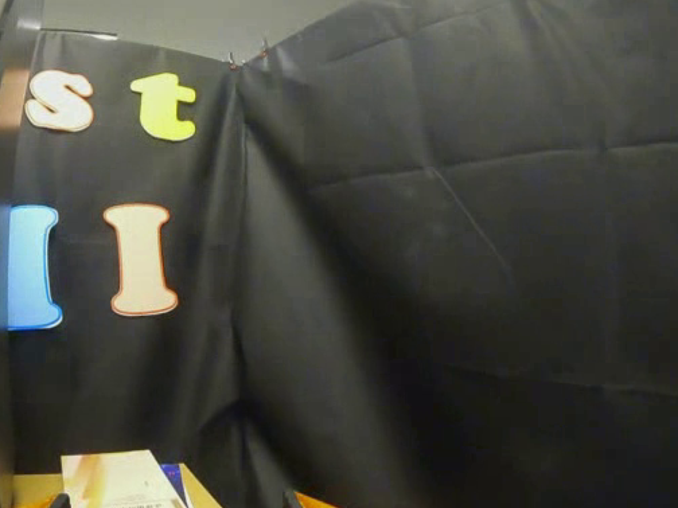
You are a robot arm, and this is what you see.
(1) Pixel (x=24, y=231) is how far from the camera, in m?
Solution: It's about 0.654 metres away.
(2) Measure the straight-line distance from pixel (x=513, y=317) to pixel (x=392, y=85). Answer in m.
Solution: Estimated: 0.553 metres.
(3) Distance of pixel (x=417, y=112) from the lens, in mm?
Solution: It's roughly 785 millimetres from the lens.
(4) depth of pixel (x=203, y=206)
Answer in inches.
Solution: Its depth is about 42.5 inches.
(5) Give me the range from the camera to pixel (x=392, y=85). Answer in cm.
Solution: Close to 83.5 centimetres.
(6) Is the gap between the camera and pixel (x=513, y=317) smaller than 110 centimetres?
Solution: Yes
